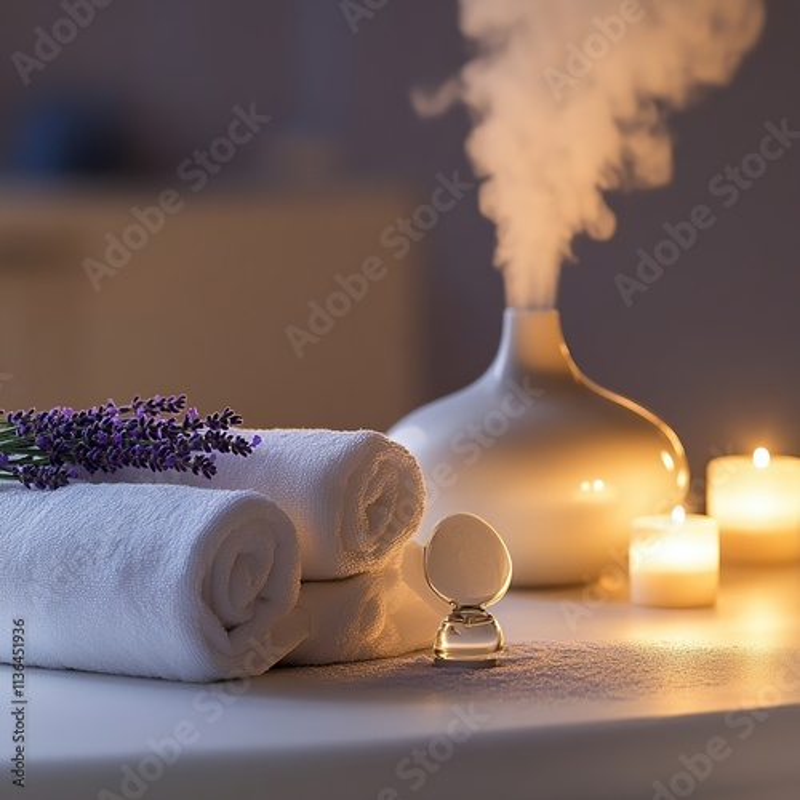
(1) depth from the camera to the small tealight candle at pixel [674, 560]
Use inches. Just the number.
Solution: 50.7
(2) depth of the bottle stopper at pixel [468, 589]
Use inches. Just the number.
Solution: 44.8
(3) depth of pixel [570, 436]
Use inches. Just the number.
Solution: 52.6
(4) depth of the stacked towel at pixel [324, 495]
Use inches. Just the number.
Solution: 44.5
